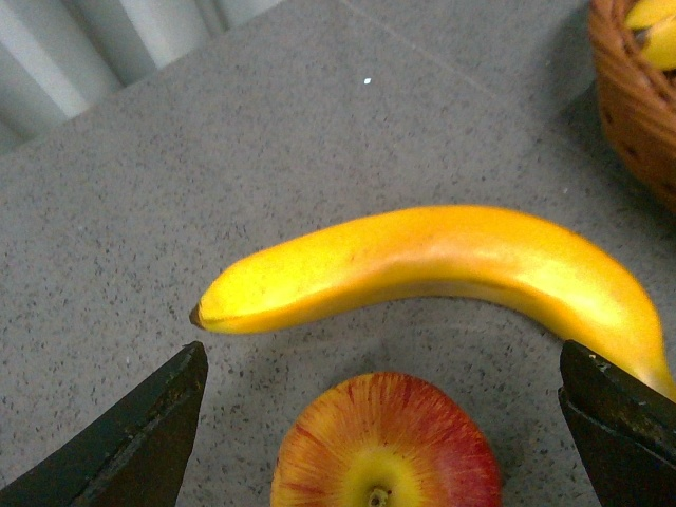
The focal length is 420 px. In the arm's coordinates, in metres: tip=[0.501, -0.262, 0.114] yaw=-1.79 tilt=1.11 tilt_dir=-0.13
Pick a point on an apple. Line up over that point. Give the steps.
Apple: at (386, 445)
Where the gripper would land: (379, 376)
Gap right in the image ≈ 0.001 m
Gap up in the image ≈ -0.018 m
Image right, in the arm's axes = (cos(yaw), sin(yaw)) = (cos(-1.79), sin(-1.79)) = (-0.217, -0.976)
Image up, in the arm's axes = (-sin(yaw), cos(yaw)) = (0.976, -0.217)
Move = gap right · image right + gap up · image up = 0.001 · (-0.217, -0.976) + (-0.018) · (0.976, -0.217) = (-0.018, 0.003) m
New position = tip + move = (0.501, -0.262) + (-0.018, 0.003) = (0.483, -0.259) m
Distance to move = √((-0.018)² + 0.003²) = 0.018 m
Already lined up (within 0.02 m)? 0.018 < 0.02, so yes
